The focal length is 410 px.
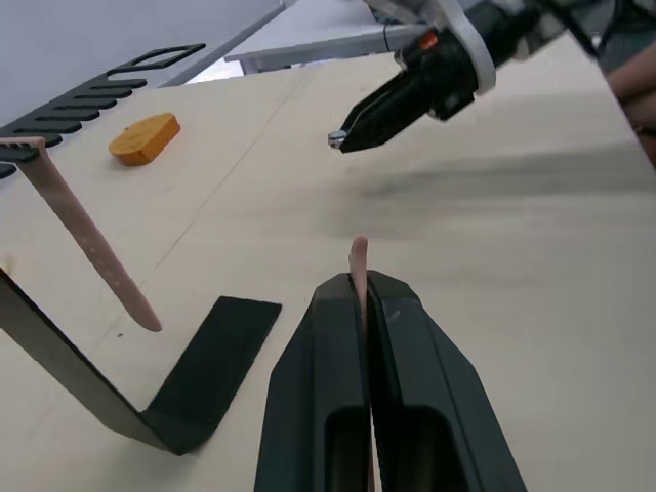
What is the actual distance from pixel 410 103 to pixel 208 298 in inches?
8.39

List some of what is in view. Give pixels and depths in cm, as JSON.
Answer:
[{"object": "black bent-metal stand", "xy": [196, 384], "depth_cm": 25.3}]

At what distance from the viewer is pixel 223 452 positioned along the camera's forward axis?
0.216 m

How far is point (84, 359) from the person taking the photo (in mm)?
156

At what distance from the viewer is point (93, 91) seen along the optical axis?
874mm

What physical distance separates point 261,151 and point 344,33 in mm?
625

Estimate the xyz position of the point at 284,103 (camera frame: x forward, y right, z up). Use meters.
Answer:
(0.606, -0.060, 0.215)

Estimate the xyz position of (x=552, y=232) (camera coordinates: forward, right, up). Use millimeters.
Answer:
(278, 161, 9)

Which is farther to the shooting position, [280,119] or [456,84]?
[280,119]

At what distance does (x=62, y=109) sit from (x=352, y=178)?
734 mm

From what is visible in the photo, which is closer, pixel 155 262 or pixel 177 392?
pixel 177 392

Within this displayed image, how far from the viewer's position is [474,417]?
0.193 feet

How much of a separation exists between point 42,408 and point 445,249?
0.300 m

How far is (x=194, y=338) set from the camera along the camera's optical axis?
0.284 meters

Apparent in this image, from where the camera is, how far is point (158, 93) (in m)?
0.869

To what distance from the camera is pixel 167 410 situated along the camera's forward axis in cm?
24.2

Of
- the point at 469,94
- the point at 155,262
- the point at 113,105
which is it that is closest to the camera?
the point at 469,94

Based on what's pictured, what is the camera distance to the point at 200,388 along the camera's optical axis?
0.249 meters
